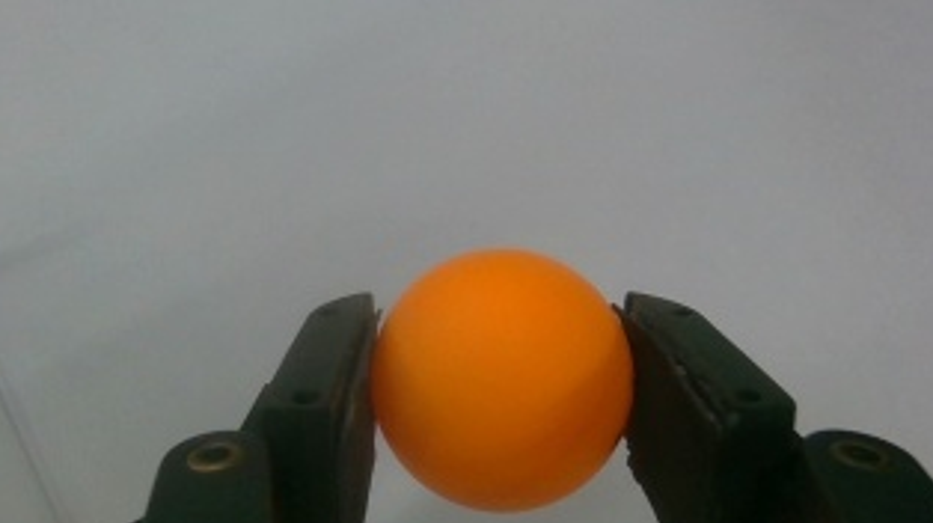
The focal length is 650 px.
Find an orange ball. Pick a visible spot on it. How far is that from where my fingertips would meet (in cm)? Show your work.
Where the fingertips would meet: pixel (492, 349), depth ≈ 11.4 cm
Orange ball: pixel (500, 361), depth ≈ 8.2 cm
Ahead = object depth − fingertip depth = 8.2 − 11.4 = -3.2 cm
Right of the fingertips ≈ -0.2 cm
Down from the fingertips ≈ 0.0 cm
Total distance = √(ahead² + right² + down²) = √((-3.2)² + (-0.2)² + 0.0²) = 3.2 cm
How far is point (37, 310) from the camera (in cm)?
19.8
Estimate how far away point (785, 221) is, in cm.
23.6
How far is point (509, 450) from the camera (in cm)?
8.2
